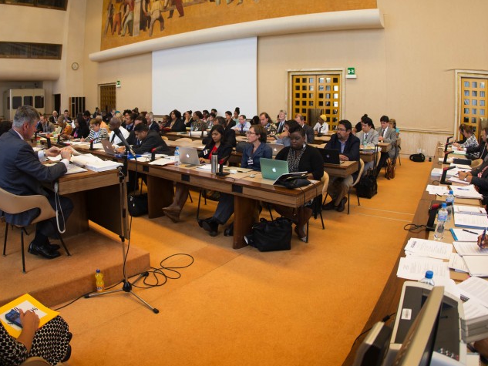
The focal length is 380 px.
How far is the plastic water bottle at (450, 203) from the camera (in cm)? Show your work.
Opposite edges: (450, 189), (449, 217)
Real span ≈ 26.6 cm
Span in the image = √((450 − 449)² + (217 − 189)²) = 28 px
Depth = focal length × real span / span in the image = 380 × 26.6 / 28 = 361.0 cm
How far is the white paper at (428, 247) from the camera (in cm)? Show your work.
Opposite edges: (404, 246), (452, 252)
Real span ≈ 32.7 cm
Span in the image = √((452 − 404)² + (252 − 246)²) = 48 px
Depth = focal length × real span / span in the image = 380 × 32.7 / 48 = 258.9 cm
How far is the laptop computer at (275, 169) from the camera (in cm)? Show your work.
Opposite edges: (260, 169), (288, 169)
Real span ≈ 33.0 cm
Span in the image = 288 − 260 = 28 px
Depth = focal length × real span / span in the image = 380 × 33.0 / 28 = 447.9 cm
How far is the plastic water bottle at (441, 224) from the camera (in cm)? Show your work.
Opposite edges: (444, 203), (437, 240)
Real span ≈ 28.9 cm
Span in the image = √((444 − 437)² + (240 − 203)²) = 38 px
Depth = focal length × real span / span in the image = 380 × 28.9 / 38 = 289.0 cm
